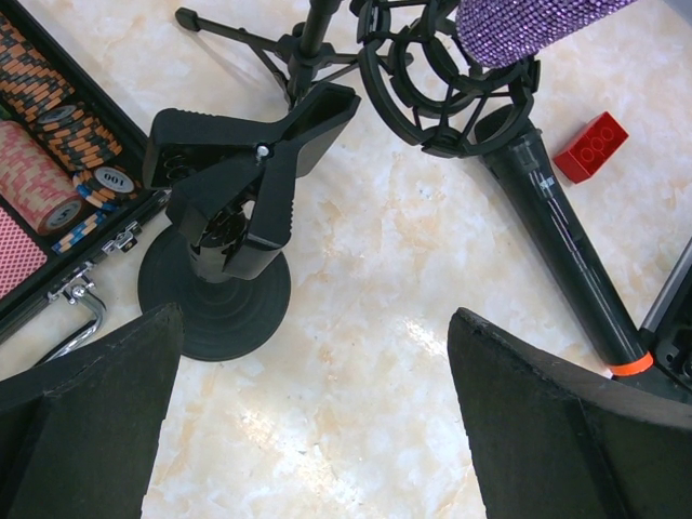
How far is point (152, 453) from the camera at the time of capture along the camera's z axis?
0.12m

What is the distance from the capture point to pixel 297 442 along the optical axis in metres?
0.34

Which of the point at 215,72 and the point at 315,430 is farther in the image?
the point at 215,72

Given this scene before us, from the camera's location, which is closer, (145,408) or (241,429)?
(145,408)

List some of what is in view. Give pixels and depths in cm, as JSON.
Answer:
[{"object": "black clamp stand", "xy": [245, 200], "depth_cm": 14.1}]

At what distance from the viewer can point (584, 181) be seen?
0.43 metres

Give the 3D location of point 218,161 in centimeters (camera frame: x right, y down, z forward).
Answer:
(-3.8, -2.9, 13.6)

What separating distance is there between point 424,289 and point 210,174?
0.28 m

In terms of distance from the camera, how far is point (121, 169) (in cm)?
32.1

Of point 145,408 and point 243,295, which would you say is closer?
point 145,408

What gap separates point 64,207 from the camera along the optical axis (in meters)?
0.29

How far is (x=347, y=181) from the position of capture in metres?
0.39

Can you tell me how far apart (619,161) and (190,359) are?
430 mm

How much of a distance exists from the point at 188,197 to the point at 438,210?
304 millimetres

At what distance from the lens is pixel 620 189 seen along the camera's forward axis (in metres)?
0.46

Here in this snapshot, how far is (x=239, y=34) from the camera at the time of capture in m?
0.35

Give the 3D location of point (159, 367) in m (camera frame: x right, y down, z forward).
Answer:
(-0.052, 0.030, 0.127)

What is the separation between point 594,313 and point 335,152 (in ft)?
0.82
